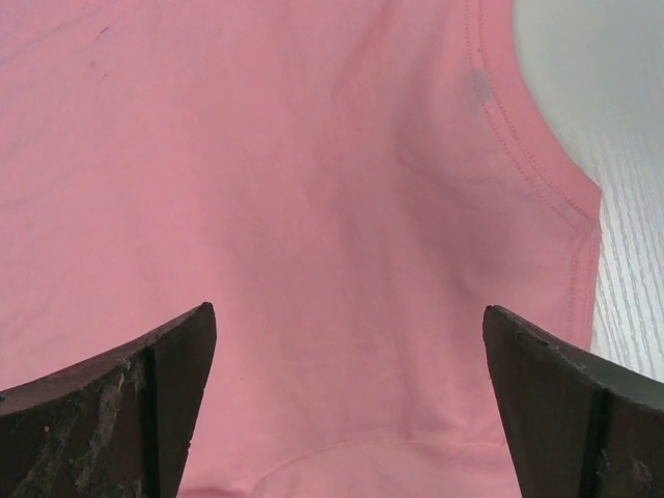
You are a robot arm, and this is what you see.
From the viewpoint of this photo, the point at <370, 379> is twenty-five centimetres away.
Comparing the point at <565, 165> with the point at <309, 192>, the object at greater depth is the point at <309, 192>.
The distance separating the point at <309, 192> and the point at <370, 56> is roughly eight centimetres.
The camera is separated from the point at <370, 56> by twenty-three centimetres.
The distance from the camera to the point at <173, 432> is twelve centimetres.
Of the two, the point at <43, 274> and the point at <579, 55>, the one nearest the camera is the point at <579, 55>.
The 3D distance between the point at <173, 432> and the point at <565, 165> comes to twenty centimetres.
